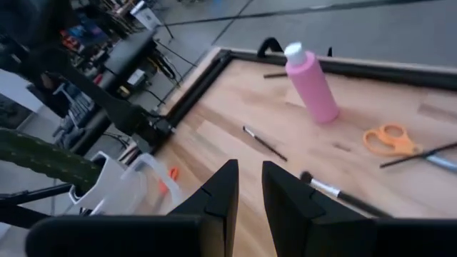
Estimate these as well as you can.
[INFO] the pink bottle near (311, 84) grasp width: 4.9cm
[INFO] camera depth of the pink bottle near (311, 84): 37.0cm
